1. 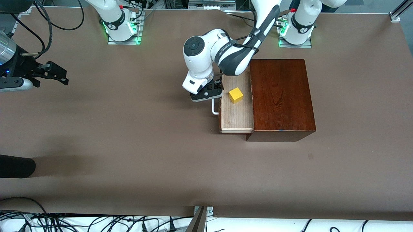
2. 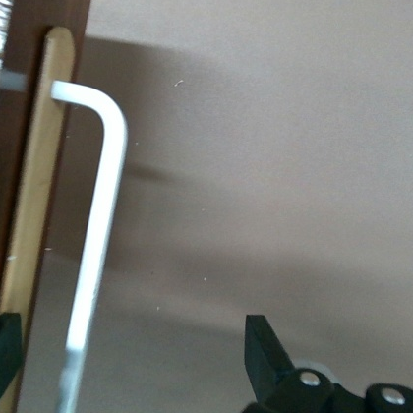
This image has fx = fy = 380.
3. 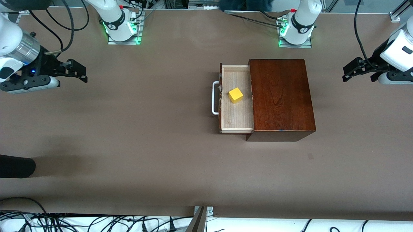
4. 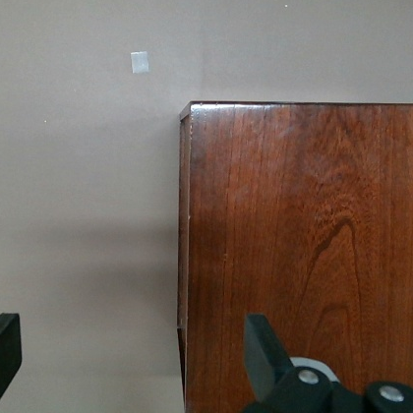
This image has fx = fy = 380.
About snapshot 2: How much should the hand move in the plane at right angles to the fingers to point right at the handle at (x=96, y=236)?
Move the gripper 0.013 m left and 0.042 m up.
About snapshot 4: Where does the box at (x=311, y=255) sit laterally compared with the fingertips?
For the box at (x=311, y=255): 0.165 m right.
